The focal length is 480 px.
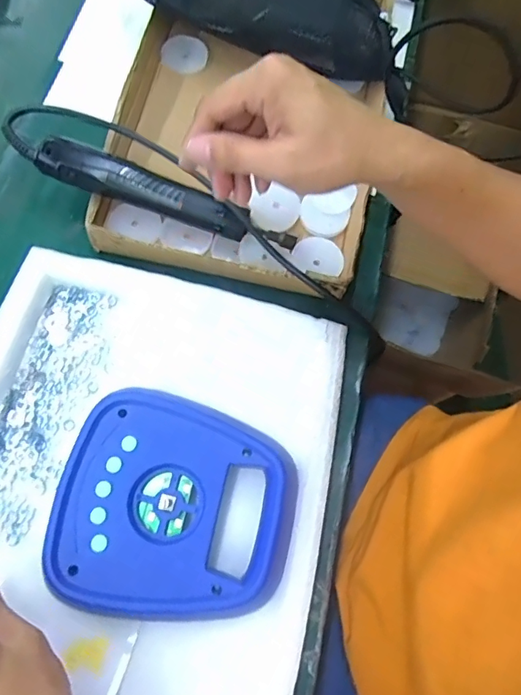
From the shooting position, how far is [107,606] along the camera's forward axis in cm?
32.7

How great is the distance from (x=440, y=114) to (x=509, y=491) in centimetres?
90.4

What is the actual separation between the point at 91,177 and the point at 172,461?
0.266 metres

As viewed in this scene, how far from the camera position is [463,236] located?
1.285 ft

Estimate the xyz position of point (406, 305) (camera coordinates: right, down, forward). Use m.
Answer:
(0.358, -0.103, 1.173)

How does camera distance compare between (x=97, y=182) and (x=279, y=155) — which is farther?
(x=97, y=182)

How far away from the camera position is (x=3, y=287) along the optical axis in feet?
1.509

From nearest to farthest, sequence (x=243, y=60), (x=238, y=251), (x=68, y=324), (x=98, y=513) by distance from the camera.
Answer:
(x=98, y=513) < (x=68, y=324) < (x=238, y=251) < (x=243, y=60)

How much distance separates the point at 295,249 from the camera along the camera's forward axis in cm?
48.0

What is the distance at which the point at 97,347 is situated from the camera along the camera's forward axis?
0.417 meters

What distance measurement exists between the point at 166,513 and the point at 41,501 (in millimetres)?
104

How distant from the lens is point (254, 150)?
317mm

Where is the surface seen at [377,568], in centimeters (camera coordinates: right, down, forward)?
(12.1, 22.9, 49.5)

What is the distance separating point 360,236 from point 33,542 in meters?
0.381

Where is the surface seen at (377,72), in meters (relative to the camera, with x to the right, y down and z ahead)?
(0.123, -0.291, 0.504)

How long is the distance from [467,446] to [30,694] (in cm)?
37.7

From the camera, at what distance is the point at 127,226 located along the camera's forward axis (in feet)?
1.561

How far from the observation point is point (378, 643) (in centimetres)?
47.2

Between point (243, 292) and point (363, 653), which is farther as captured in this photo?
point (363, 653)

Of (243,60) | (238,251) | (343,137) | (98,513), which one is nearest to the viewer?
(343,137)

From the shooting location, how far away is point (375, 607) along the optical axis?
485mm

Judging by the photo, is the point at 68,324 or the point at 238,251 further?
the point at 238,251

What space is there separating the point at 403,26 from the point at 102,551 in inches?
27.78
